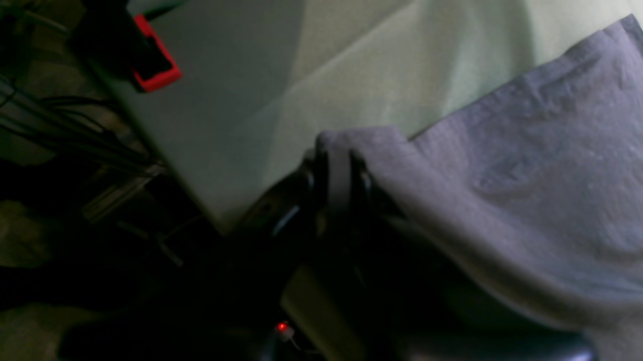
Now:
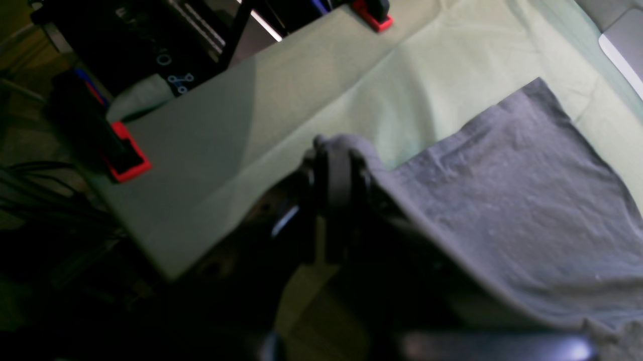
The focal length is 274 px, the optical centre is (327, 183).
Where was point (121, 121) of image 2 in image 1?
[144, 16]
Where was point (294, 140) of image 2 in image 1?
[354, 53]
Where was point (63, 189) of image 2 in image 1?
[92, 125]
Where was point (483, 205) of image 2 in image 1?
[584, 152]
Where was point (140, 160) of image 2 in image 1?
[169, 65]
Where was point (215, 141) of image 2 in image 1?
[258, 49]
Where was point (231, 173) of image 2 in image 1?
[277, 90]
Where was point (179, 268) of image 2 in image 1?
[217, 198]
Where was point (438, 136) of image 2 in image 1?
[536, 60]
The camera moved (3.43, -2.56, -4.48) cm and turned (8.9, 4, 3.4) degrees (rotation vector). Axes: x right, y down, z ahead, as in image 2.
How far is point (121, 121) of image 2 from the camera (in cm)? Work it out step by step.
Same point in image 1: (144, 16)
Lens distortion: small
Without the rotation = (144, 16) rotated by (-8.9, -4, -3.4) degrees = (122, 74)
Shift in y = 74 - 121 = -47 px
Pixels from centre = 74 - 183 = -109 px
Depth = (focal length * move down - pixels from centre * move ahead) / shift = (274 * (-2.56) - (-109) * (-4.48)) / (-47) = (-701.44 - 488.32) / (-47) = -1189.76 / (-47) = 25.3 cm
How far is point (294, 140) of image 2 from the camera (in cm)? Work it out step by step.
Same point in image 1: (354, 53)
Lens distortion: small
Without the rotation = (354, 53) rotated by (-8.9, -4, -3.4) degrees = (328, 102)
Shift in y = 102 - 140 = -38 px
Pixels from centre = 102 - 183 = -81 px
Depth = (focal length * move down - pixels from centre * move ahead) / shift = (274 * (-2.56) - (-81) * (-4.48)) / (-38) = (-701.44 - 362.88) / (-38) = -1064.32 / (-38) = 28.0 cm
